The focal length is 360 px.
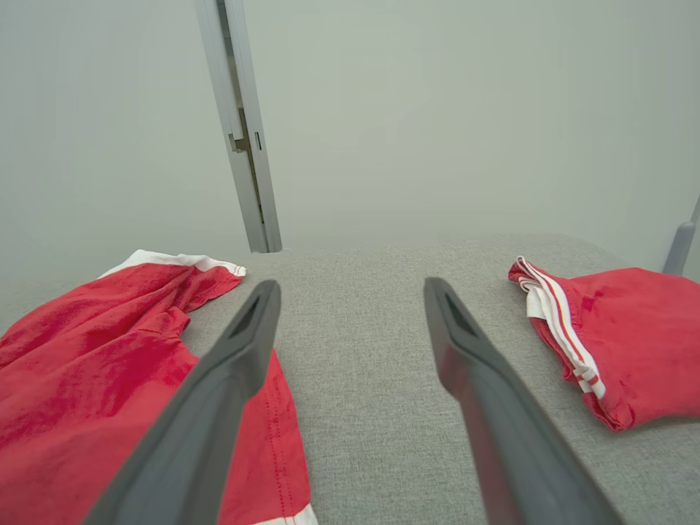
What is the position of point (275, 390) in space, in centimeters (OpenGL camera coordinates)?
(-5.0, -8.7, -24.4)

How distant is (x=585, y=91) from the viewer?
0.699 meters

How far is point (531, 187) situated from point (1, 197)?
1.171m

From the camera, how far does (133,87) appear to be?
2.206ft

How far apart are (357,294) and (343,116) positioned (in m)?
0.461

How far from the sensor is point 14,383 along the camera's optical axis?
0.246m

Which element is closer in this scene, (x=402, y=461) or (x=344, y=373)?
(x=402, y=461)

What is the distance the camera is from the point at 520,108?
0.713 meters

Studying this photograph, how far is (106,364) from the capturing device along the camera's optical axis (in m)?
0.253

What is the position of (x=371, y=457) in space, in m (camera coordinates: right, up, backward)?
(0.014, -0.122, -0.226)

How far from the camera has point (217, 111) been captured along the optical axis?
699 millimetres

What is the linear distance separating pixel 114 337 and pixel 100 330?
0.038 ft

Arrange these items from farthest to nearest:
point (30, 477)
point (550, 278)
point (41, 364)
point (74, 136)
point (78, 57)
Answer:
point (74, 136) > point (78, 57) > point (550, 278) > point (41, 364) > point (30, 477)

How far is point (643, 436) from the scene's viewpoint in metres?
0.229

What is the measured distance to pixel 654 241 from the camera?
845mm

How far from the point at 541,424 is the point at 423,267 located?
0.372 m

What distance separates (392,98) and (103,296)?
1.979ft

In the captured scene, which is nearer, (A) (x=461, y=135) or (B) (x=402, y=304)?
(B) (x=402, y=304)

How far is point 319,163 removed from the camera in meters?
0.750

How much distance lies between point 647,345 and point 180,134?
2.577 feet

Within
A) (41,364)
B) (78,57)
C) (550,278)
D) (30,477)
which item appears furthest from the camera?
(78,57)

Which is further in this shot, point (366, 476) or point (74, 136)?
point (74, 136)

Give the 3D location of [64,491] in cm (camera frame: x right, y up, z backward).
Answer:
(-15.9, -12.8, -19.0)
